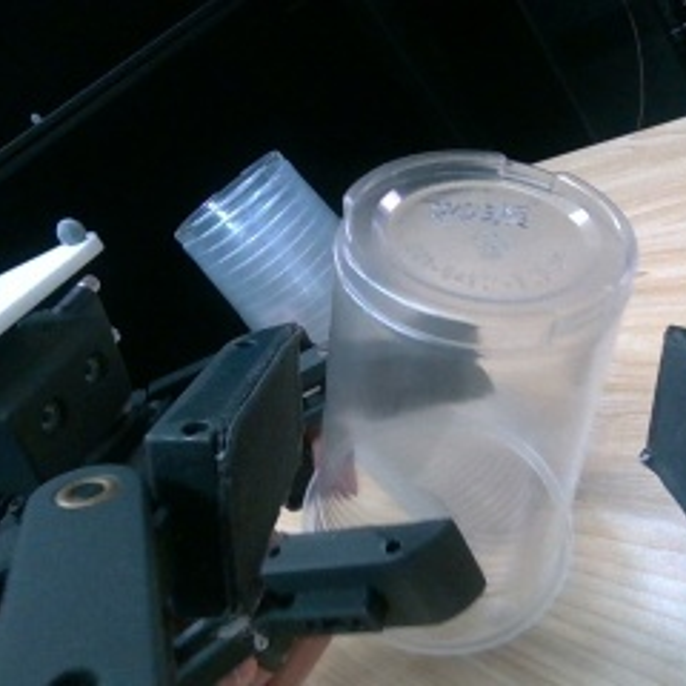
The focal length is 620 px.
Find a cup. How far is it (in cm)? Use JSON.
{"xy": [255, 235], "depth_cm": 21.4}
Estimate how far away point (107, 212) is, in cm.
112.6
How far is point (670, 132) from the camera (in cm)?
47.9
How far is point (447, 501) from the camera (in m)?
0.120
